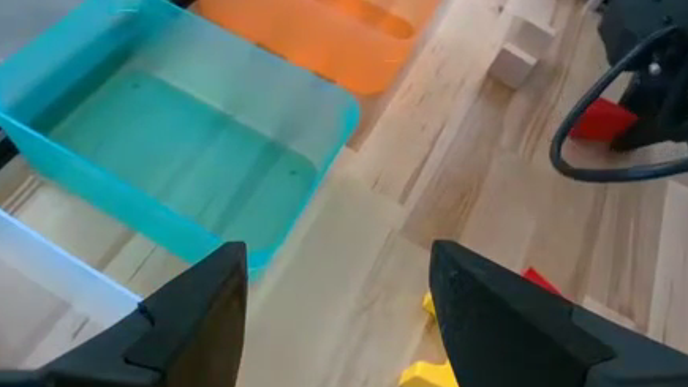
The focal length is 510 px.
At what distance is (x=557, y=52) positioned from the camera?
0.485m

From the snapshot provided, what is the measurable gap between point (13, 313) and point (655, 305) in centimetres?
39.8

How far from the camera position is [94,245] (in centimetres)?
29.0

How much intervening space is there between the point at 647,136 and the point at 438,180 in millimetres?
170

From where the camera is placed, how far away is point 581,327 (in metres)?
0.071

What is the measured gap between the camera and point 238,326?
0.300 ft

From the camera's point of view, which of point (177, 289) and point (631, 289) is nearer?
point (177, 289)

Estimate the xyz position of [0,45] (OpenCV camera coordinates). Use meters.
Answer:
(-0.971, -0.421, 1.349)

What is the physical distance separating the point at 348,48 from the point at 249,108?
0.085 m

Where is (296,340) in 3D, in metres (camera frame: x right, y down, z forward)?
(-0.027, 0.083, 0.291)

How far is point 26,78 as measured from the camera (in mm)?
281

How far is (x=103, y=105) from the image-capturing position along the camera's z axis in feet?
1.112

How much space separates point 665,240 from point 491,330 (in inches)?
14.82

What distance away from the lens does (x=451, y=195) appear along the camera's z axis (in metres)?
0.370

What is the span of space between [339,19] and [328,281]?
7.01 inches

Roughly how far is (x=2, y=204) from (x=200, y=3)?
214 mm

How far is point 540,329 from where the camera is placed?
0.071 meters

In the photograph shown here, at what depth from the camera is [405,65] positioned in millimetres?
431

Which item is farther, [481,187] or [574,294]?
[481,187]

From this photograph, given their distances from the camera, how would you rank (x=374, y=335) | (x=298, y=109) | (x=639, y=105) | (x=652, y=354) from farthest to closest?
(x=639, y=105) → (x=298, y=109) → (x=374, y=335) → (x=652, y=354)

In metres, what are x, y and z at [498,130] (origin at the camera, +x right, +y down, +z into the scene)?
(0.122, -0.050, 0.416)

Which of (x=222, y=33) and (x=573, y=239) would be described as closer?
(x=222, y=33)

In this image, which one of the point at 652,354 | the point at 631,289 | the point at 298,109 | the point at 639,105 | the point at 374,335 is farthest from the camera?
the point at 639,105
